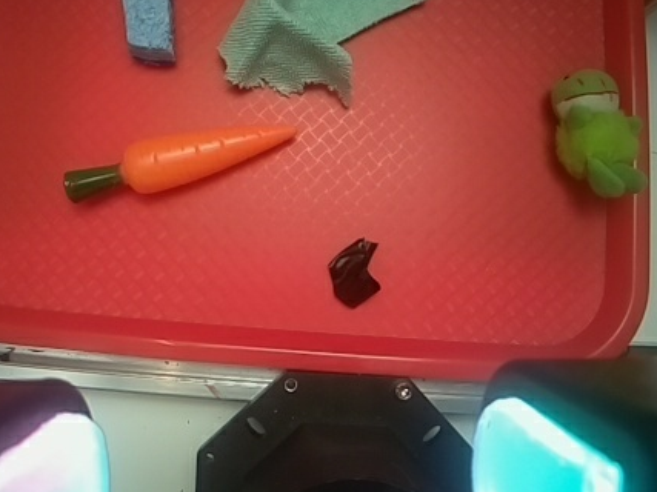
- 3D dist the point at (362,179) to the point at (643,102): 16.6 cm
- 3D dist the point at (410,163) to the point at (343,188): 4.0 cm
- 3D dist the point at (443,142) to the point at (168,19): 16.8 cm
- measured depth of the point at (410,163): 28.9 cm
